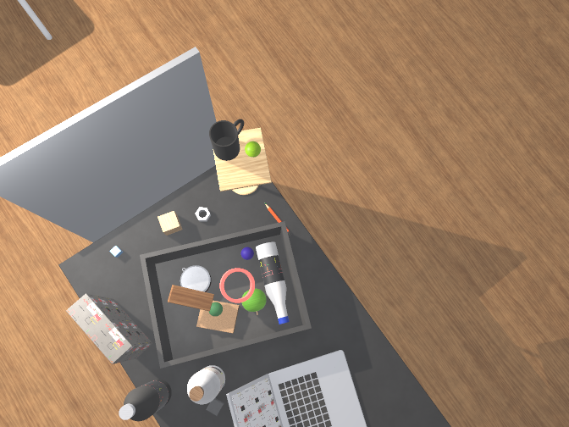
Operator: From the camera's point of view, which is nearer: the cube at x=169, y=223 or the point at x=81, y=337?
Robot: cube at x=169, y=223
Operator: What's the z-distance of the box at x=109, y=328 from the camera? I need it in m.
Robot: 1.15
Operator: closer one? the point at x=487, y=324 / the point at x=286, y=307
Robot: point at x=286, y=307
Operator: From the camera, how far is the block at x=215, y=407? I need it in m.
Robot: 1.30
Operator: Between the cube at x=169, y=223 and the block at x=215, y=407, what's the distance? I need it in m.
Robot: 0.53
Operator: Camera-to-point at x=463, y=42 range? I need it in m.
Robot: 2.58
